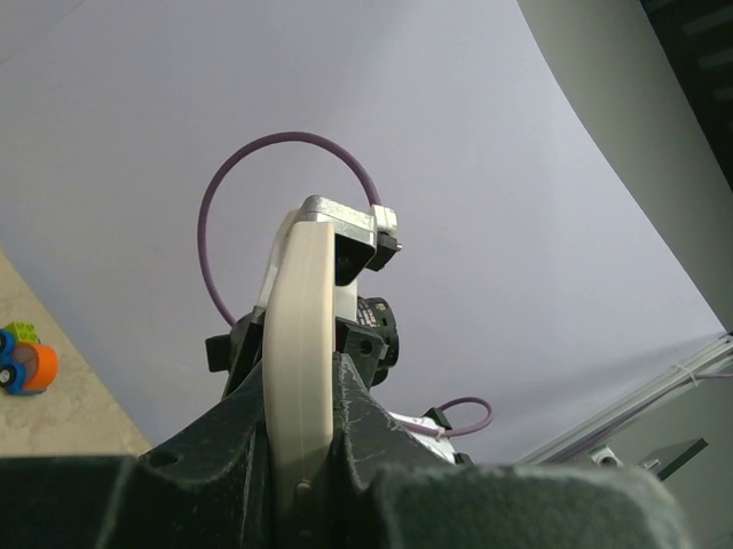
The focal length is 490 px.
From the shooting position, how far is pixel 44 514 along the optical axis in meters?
0.030

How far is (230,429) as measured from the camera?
85 millimetres

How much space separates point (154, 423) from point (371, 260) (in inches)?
28.09

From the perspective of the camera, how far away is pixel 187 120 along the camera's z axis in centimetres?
77.1

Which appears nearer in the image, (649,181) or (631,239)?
(631,239)

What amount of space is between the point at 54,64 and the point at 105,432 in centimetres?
58.2

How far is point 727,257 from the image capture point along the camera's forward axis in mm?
2355

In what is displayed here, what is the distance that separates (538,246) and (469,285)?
5.30 inches

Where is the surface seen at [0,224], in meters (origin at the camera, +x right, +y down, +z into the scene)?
(-0.597, -0.081, 0.760)

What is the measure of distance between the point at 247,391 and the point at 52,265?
83.3 cm

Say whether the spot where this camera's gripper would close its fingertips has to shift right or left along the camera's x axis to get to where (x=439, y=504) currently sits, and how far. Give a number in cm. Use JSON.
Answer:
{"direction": "right", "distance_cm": 2.2}

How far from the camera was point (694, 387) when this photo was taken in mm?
847

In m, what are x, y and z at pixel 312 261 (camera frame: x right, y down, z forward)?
(-0.011, -0.003, 0.102)

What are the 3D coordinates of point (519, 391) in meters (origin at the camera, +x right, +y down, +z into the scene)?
(0.263, 0.204, 0.866)

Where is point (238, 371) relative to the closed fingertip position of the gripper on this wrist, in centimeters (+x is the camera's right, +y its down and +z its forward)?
(-5.2, 2.7, 11.4)

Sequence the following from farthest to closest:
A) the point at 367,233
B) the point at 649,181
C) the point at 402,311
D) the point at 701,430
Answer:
the point at 701,430 > the point at 649,181 > the point at 402,311 > the point at 367,233

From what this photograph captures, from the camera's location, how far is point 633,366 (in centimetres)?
87.2

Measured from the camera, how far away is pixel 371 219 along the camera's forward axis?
26.4 centimetres

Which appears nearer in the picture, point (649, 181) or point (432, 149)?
point (432, 149)

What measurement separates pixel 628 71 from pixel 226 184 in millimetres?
2077

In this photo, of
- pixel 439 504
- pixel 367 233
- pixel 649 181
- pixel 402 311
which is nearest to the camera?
pixel 439 504

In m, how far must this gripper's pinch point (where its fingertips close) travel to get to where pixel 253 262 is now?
0.680

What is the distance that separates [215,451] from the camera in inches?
2.91

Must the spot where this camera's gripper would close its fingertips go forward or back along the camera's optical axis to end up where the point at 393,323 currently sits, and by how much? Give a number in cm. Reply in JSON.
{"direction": "forward", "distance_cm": 22.3}

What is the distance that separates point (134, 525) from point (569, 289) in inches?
35.38

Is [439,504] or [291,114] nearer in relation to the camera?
[439,504]

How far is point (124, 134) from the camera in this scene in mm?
764
